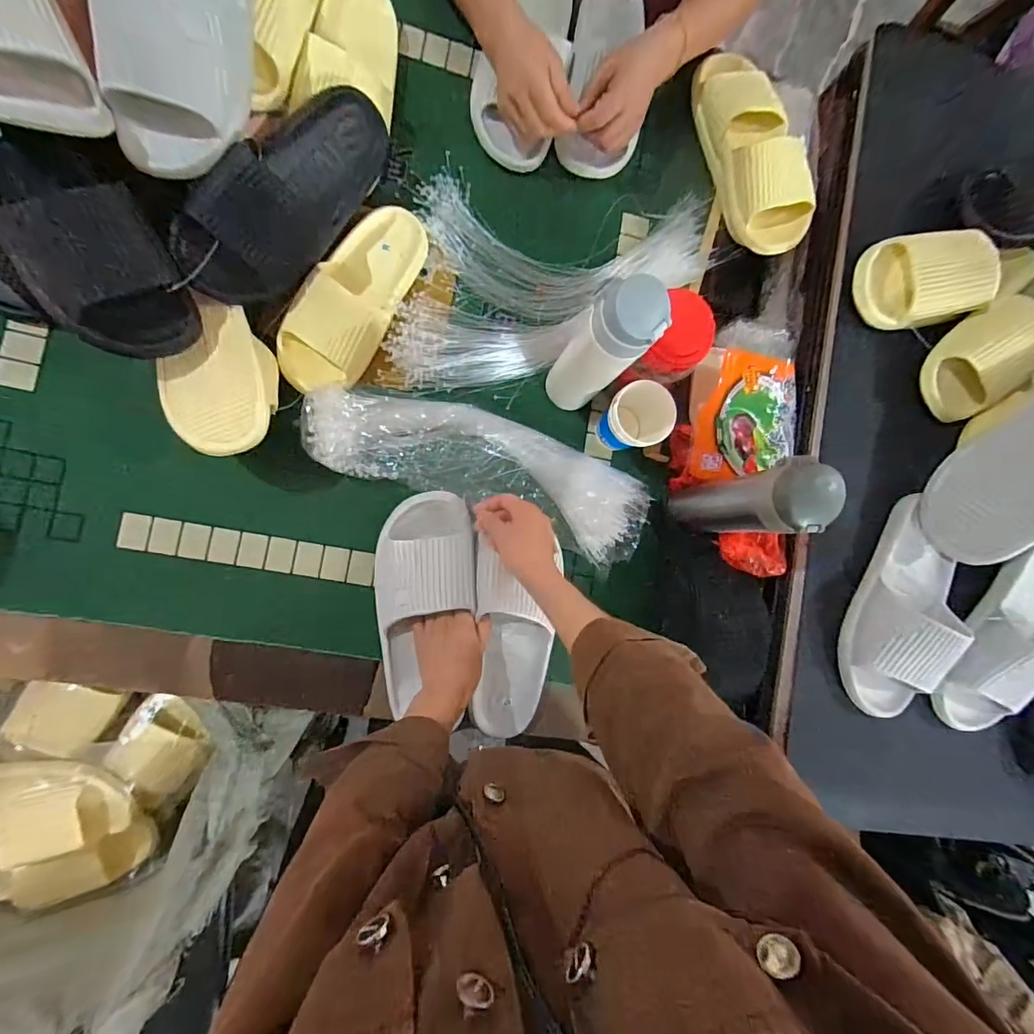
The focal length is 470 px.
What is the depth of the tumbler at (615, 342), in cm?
50.3
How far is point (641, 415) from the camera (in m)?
0.54
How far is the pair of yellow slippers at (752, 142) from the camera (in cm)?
61.5
